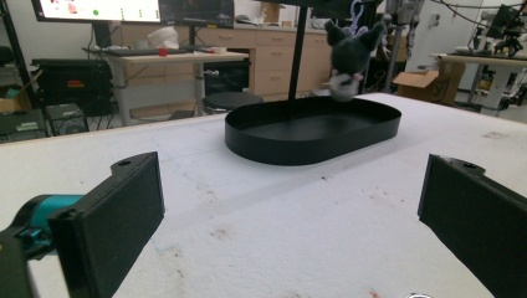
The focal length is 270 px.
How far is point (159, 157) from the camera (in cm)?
30.3
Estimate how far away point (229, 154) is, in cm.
31.6
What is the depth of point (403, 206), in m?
0.23
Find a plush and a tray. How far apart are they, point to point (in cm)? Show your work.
Plush: pixel (353, 45), depth ≈ 42.1 cm
Tray: pixel (298, 132), depth ≈ 39.6 cm
Difference in the image plane ≈ 16.5 cm
Depth difference = 42.1 − 39.6 = 2.5 cm
Distance = √(difference in the image plane² + depth difference²) = √(16.5² + 2.5²) = 16.7 cm
